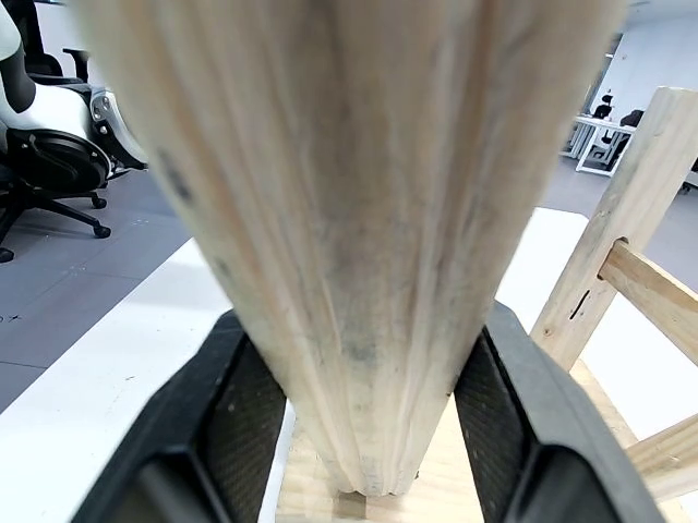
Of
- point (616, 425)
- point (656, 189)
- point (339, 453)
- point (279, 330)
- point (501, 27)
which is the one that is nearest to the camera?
point (501, 27)

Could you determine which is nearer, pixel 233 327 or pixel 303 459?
pixel 233 327

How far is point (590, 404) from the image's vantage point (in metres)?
0.061

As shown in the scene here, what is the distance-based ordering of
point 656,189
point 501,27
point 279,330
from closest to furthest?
1. point 501,27
2. point 279,330
3. point 656,189

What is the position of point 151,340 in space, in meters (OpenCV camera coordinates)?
(-0.175, 0.052, 0.275)

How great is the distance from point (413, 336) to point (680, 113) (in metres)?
0.161

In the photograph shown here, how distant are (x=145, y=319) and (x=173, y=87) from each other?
0.308 meters

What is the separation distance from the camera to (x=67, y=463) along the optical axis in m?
0.192

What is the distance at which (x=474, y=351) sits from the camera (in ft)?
0.242

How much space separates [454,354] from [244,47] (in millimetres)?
61

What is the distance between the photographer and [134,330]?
11.08 inches

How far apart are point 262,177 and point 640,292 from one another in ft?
0.634

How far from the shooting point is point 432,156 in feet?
0.148

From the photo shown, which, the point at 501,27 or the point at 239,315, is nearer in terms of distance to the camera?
the point at 501,27

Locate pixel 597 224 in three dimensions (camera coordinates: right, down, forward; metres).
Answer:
(0.125, -0.028, 0.177)

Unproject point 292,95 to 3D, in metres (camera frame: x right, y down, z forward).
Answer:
(-0.009, -0.023, 0.041)

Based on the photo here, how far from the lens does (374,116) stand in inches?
1.66

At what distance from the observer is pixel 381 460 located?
0.121 meters

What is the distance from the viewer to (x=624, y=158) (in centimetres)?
15.6

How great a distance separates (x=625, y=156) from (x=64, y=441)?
1.139 feet

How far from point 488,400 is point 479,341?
0.012 meters

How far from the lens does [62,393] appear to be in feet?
0.745

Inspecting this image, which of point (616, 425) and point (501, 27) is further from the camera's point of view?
point (616, 425)
